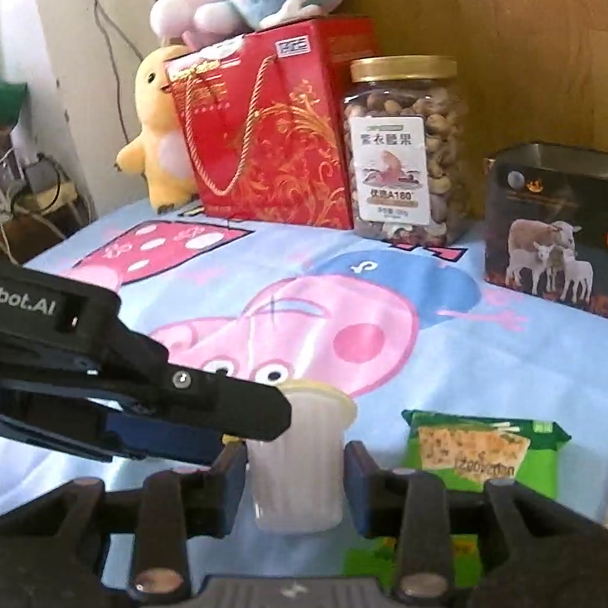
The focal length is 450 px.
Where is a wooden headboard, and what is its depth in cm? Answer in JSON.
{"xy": [574, 50], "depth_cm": 26.9}
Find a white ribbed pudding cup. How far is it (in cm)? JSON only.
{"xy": [297, 472], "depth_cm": 13.1}
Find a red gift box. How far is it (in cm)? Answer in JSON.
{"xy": [270, 134], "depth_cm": 38.0}
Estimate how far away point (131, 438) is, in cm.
16.8
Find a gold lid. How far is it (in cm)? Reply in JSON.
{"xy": [404, 70], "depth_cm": 28.1}
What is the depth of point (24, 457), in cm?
21.3
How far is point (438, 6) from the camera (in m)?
0.323
